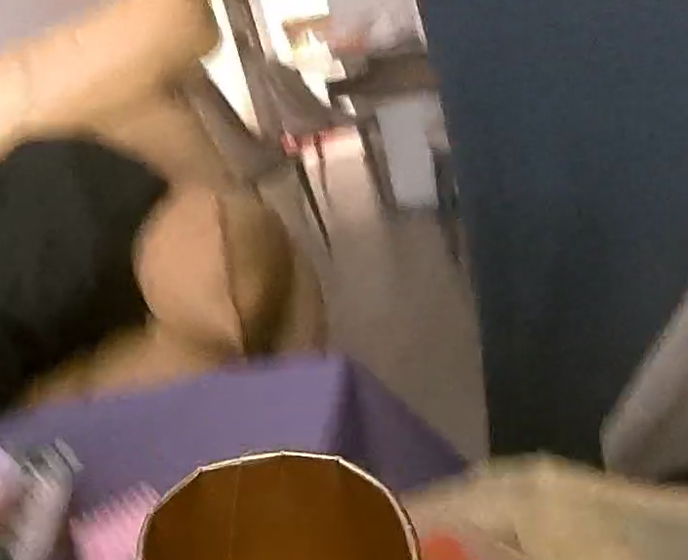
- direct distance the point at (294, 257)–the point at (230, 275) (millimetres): 108
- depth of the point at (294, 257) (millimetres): 638
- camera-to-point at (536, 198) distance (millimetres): 320
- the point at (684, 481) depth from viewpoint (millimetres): 344
